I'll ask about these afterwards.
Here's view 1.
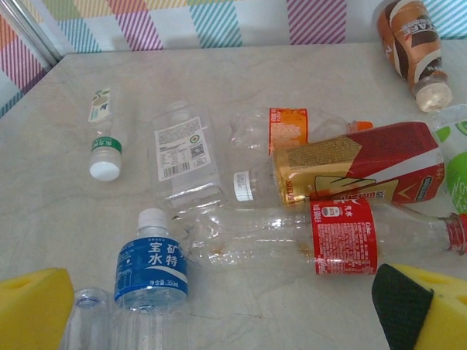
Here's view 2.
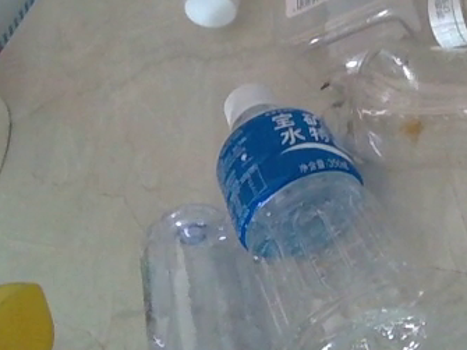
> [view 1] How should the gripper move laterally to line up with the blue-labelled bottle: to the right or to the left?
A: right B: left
B
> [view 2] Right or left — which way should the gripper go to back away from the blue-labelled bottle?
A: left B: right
A
